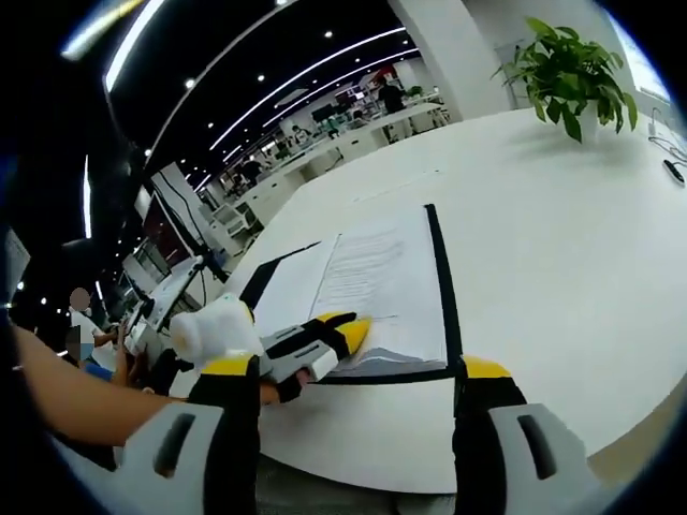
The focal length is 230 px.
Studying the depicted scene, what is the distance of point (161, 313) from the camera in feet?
1.463

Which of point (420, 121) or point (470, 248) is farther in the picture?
point (420, 121)

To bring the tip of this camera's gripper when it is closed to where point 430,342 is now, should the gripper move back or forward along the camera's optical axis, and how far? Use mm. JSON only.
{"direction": "forward", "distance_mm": 73}

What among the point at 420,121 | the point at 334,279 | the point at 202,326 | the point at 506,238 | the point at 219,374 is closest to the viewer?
the point at 219,374

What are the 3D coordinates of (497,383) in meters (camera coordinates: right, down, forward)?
(0.086, 0.071, 0.100)

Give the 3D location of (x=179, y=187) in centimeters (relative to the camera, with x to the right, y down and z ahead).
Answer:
(-365.5, -160.8, 357.2)

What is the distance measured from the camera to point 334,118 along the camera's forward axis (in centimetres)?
476.6

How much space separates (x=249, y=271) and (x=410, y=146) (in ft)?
2.498

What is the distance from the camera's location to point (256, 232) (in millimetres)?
3256

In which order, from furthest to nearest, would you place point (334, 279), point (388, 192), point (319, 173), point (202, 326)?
1. point (319, 173)
2. point (388, 192)
3. point (334, 279)
4. point (202, 326)

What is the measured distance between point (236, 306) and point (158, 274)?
19.728 ft

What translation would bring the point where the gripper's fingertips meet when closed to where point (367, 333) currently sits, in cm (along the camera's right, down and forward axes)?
(1.3, 1.7, 12.0)

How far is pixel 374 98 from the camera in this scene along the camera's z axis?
3982mm

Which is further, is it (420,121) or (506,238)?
(420,121)

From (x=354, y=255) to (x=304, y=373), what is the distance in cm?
23.4

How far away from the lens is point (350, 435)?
0.567 feet

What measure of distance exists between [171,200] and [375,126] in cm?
407.3

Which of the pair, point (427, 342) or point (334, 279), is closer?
point (427, 342)

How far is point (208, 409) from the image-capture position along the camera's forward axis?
77 millimetres

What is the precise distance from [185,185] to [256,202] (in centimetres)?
266.7

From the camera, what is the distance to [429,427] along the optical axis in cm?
14.7

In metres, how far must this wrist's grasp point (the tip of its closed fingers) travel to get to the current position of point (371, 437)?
0.106

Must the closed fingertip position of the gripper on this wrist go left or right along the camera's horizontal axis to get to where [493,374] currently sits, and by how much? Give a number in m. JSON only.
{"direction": "right", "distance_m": 0.084}

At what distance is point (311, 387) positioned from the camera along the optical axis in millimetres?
238

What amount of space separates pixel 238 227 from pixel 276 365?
3.352 meters

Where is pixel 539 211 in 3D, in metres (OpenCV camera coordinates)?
(0.279, -0.077, 0.247)

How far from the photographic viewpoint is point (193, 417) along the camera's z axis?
6.7 centimetres
